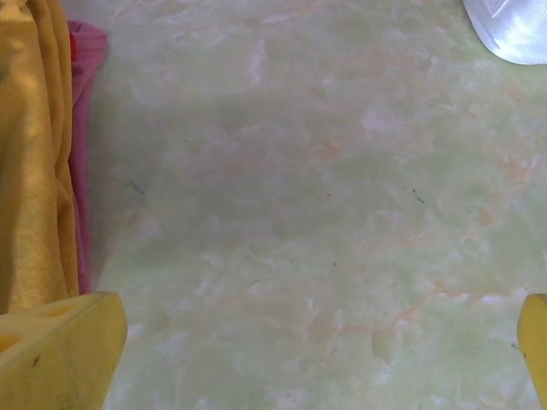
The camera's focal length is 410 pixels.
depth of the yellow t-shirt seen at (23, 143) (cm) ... 19.9
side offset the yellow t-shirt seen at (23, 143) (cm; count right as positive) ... -14.9
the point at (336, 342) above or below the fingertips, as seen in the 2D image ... below
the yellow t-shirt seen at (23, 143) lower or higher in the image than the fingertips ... higher
